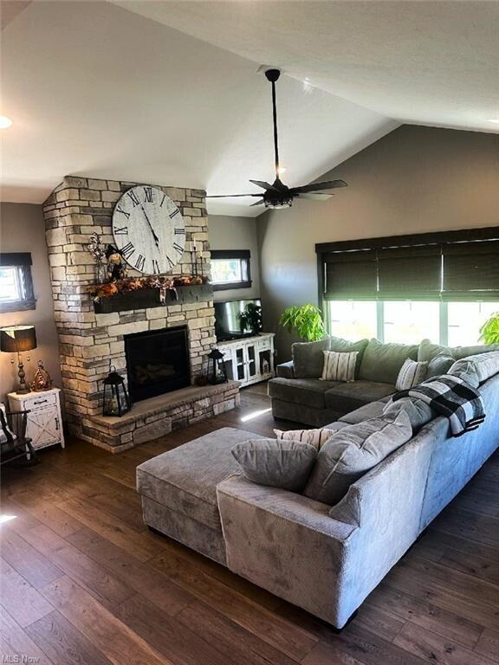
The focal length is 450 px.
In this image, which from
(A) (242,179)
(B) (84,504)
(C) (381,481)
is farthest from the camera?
(A) (242,179)

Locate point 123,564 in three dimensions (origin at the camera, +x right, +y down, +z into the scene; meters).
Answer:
(-0.82, 1.50, 2.89)

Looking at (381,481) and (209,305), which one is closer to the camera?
(381,481)

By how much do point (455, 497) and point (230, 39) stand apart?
364 centimetres

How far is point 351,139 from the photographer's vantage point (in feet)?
18.5

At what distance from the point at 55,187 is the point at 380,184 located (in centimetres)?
398

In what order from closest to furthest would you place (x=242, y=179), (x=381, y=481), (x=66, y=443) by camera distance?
(x=381, y=481) → (x=66, y=443) → (x=242, y=179)

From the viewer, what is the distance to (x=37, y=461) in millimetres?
4547

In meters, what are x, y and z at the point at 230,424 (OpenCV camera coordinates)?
(-0.23, 1.10, 5.32)

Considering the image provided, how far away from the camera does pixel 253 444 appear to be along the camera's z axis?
2.54 m

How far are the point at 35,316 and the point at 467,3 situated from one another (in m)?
4.68

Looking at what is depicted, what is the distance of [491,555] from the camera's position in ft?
9.15

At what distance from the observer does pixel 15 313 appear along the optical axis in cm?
477

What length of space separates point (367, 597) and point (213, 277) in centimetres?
516

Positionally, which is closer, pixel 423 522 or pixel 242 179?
pixel 423 522

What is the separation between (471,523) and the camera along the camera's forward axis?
10.2 ft

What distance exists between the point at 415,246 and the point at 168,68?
3.76 metres

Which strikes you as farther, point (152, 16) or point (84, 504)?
point (84, 504)

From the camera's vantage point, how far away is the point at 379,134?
18.7 feet

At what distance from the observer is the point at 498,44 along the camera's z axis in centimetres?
201

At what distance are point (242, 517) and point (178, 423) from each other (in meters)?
2.91

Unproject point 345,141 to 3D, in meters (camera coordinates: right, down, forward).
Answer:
(1.21, -2.41, 5.65)

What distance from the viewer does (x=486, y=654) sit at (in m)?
2.10
